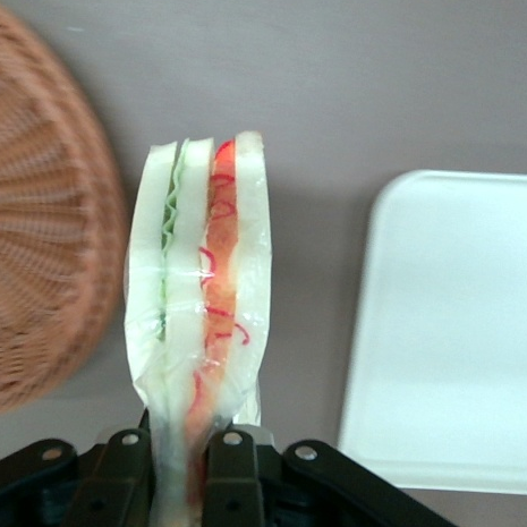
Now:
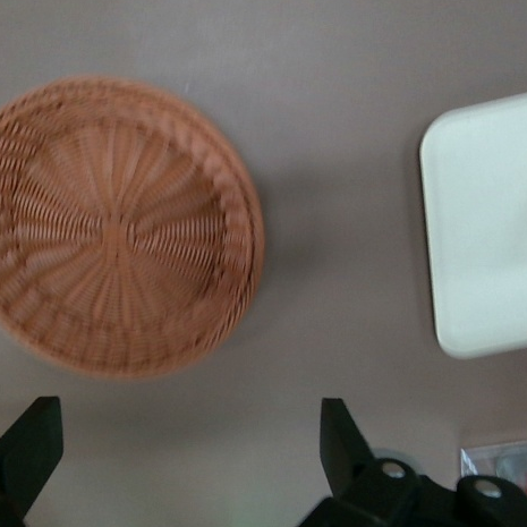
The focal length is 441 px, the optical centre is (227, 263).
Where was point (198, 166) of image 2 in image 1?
[65, 146]
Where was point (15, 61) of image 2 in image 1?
out of view
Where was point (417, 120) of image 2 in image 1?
[379, 168]
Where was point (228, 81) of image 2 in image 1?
[135, 36]
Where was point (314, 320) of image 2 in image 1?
hidden
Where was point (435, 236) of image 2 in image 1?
[365, 324]
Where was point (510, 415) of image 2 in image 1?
out of view
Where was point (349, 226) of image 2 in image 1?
hidden
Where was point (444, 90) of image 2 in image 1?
[425, 137]
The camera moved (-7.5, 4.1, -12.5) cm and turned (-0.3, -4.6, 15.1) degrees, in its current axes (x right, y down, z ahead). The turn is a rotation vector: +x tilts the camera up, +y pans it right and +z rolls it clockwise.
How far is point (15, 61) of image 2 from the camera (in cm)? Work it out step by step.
Match in image 1: out of view, so can't triangulate
Estimated depth: about 41.1 cm
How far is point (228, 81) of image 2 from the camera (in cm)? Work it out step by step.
Match in image 1: (135, 36)
Lens distortion: small
With the camera's turn undone = (135, 36) rotated by (0.3, 4.6, -15.1) degrees = (116, 64)
Disparity in x = 116 - 228 = -112 px
Pixels from centre = 116 - 227 = -111 px
Depth = (focal length * move right - pixels from centre * move ahead) / disparity = (441 * (-7.5) - (-111) * (-12.5)) / (-112) = (-3307.5 - 1387.5) / (-112) = -4695 / (-112) = 41.9 cm
